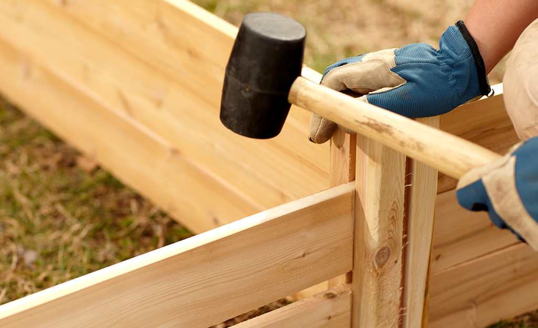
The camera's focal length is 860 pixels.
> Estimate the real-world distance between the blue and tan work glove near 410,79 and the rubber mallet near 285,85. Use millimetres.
127 mm
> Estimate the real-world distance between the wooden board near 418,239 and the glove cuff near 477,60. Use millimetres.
215 mm
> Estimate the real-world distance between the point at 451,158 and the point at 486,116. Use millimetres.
276 mm
